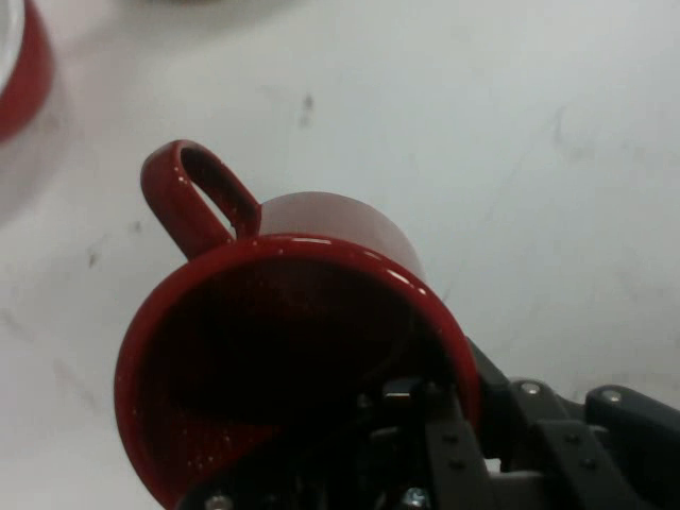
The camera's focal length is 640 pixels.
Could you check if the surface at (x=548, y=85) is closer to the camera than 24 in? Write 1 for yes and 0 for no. 1
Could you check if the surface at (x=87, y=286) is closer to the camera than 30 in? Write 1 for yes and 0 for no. 1
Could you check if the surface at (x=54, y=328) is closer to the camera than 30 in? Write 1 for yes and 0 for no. 1
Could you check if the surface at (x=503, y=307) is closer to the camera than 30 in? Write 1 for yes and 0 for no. 1
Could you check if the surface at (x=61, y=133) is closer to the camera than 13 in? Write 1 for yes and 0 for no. 0
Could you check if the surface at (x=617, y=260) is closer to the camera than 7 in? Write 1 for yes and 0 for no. 0
